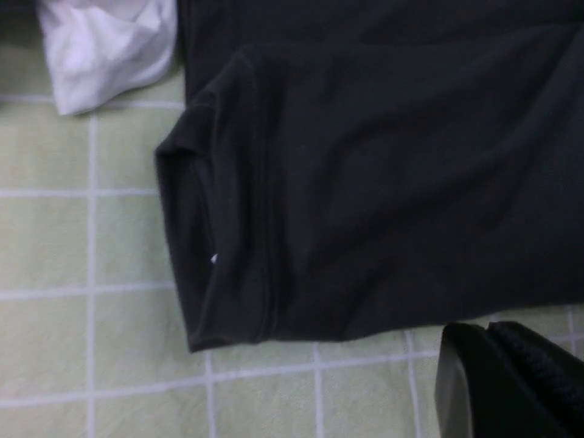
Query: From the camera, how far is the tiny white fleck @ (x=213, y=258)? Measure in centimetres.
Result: About 20.7cm.
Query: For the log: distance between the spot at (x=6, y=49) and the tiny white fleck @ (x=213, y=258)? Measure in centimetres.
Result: Just about 12.6cm.
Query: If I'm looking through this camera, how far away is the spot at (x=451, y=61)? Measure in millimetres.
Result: I'd estimate 254mm.
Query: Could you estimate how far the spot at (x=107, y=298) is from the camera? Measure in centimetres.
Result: About 22.2cm from the camera.
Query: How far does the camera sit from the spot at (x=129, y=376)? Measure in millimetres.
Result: Depth: 219mm.
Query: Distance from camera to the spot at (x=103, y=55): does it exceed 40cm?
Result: Nope.
